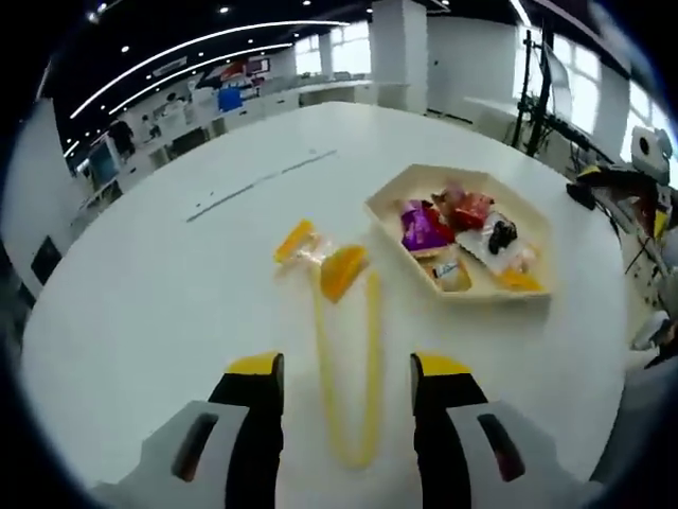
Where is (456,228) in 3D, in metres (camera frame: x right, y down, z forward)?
(0.105, -0.029, 0.196)

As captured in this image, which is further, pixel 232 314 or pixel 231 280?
pixel 231 280

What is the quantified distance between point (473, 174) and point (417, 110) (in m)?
4.307

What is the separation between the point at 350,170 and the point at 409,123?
36.9 centimetres

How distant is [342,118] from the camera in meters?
0.600

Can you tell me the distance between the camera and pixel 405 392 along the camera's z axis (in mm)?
123

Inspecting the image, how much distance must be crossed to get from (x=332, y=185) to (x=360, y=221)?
9.3 centimetres

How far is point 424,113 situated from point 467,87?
1.134 meters

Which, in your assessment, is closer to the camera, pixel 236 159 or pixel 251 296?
pixel 251 296

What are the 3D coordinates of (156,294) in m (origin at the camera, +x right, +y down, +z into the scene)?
(-0.222, 0.041, 0.189)

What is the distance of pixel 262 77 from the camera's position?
3455 mm

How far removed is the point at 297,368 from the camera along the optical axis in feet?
0.459

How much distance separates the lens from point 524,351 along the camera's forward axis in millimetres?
125

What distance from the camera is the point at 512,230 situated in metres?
0.178

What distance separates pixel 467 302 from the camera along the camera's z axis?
0.162 meters

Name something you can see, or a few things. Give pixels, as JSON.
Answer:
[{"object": "wrapped snack", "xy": [298, 241]}]

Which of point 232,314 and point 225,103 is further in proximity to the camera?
point 225,103

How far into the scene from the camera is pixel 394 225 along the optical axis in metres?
0.220
